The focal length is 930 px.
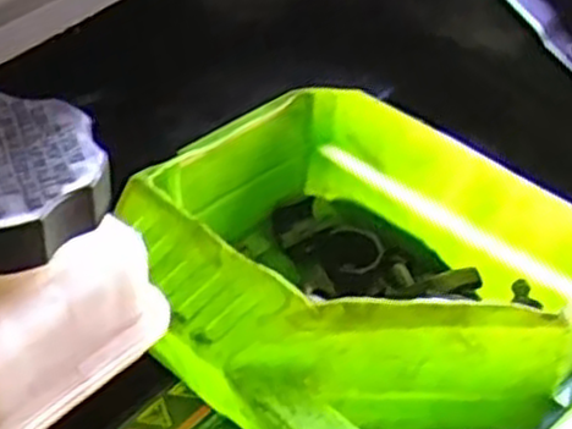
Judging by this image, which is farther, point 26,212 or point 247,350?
point 247,350

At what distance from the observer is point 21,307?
24.9cm

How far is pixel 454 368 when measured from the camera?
0.369 metres

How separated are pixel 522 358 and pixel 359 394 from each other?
6.3 cm

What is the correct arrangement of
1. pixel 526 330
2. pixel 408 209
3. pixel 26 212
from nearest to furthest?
1. pixel 26 212
2. pixel 526 330
3. pixel 408 209

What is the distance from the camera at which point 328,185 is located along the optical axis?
514mm

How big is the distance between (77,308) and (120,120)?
334 millimetres

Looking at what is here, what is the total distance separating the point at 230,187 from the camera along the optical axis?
1.528 feet

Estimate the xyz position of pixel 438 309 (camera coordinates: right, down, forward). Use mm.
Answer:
(56, 35, 352)

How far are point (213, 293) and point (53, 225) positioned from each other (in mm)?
145

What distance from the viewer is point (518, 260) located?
1.439 ft

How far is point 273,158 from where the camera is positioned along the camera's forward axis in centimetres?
48.7

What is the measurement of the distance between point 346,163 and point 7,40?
24.4 centimetres

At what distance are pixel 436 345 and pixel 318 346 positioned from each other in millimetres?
45

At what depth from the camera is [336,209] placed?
1.710 ft

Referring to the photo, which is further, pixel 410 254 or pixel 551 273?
pixel 410 254

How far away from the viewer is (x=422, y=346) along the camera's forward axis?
0.363 metres

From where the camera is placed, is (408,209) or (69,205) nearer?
(69,205)

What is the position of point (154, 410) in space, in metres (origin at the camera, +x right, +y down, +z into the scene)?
(-0.060, 0.090, 0.426)

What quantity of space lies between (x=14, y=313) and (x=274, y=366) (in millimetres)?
137

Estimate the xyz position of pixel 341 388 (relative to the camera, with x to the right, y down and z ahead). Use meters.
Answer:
(0.022, 0.068, 0.372)

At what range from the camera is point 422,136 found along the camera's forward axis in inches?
17.38

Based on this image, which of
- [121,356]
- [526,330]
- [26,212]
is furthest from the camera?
[526,330]
